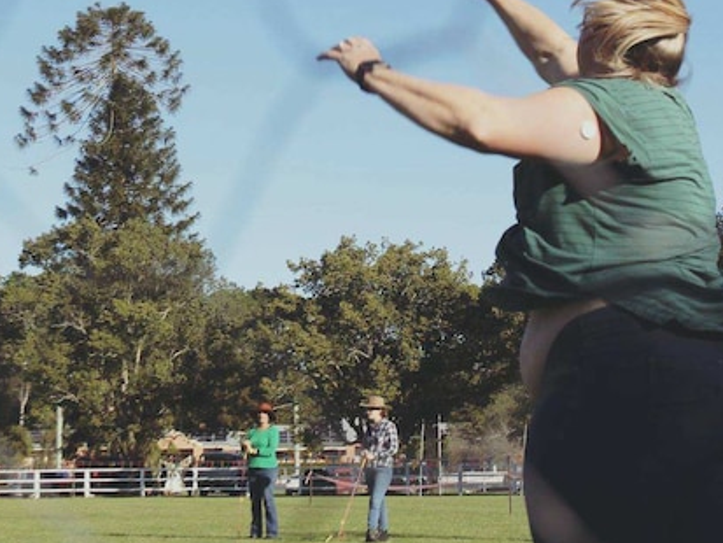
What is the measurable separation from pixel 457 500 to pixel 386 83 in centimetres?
2469

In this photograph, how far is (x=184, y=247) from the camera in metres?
2.80

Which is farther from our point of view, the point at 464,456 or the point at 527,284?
the point at 464,456

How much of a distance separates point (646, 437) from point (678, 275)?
0.24 m

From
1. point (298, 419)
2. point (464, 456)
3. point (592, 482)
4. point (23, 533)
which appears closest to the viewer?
point (592, 482)

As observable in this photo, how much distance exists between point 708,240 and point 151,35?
1300 mm

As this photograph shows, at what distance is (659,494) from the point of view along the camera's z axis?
87.4 inches

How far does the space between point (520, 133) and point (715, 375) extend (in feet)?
1.74

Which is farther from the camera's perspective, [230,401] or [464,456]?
[464,456]

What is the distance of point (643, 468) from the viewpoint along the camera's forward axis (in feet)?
7.24

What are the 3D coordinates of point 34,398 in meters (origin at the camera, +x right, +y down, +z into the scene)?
(-0.75, 0.29, 3.52)

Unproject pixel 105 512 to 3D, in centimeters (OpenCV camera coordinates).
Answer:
(-308, 289, 1862)

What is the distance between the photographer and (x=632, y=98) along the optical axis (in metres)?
2.24

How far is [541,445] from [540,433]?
19 mm

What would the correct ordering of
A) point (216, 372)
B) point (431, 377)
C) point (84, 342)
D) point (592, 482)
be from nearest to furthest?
point (592, 482), point (84, 342), point (216, 372), point (431, 377)

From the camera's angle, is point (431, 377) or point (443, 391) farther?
point (443, 391)

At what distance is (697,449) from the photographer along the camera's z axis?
2.24 meters

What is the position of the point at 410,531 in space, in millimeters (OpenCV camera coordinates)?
(422, 2229, 13284)

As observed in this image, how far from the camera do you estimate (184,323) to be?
3.27 meters

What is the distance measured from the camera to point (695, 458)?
224 cm

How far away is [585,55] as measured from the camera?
2.42 m

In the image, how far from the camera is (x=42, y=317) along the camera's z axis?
320 centimetres

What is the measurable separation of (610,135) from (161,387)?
2934 mm
